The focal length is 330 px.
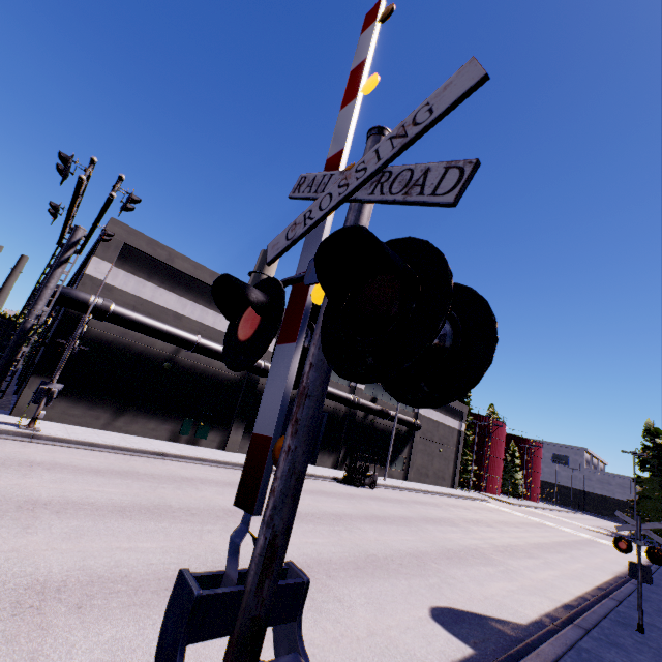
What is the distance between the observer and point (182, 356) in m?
20.7

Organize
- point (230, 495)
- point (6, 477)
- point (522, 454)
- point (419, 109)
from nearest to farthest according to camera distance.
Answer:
1. point (419, 109)
2. point (6, 477)
3. point (230, 495)
4. point (522, 454)

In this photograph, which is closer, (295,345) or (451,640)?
(295,345)

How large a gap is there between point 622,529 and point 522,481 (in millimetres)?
71400

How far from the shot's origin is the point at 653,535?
29.8 feet

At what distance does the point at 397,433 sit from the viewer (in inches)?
1389

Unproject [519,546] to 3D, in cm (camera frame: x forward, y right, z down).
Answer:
(1730, 986, 1127)

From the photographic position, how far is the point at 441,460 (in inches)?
1617

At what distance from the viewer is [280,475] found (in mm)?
1870

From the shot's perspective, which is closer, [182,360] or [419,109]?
[419,109]

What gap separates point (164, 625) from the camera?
1627 mm

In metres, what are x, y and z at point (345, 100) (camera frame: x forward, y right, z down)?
(3.37, 0.15, -2.34)

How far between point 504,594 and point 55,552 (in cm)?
1116

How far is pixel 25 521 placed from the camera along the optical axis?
21.5 feet

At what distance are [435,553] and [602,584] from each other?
8.13 meters

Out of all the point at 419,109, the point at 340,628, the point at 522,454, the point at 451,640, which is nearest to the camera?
the point at 419,109

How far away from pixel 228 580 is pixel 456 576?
36.4 feet

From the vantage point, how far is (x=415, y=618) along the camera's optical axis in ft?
22.3

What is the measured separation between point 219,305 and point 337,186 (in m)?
1.28

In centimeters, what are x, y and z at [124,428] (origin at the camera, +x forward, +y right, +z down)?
(1838, -1146, 543)

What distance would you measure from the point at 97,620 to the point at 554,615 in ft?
35.7

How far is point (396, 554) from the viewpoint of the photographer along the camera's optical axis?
416 inches

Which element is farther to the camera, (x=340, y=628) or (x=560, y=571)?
(x=560, y=571)
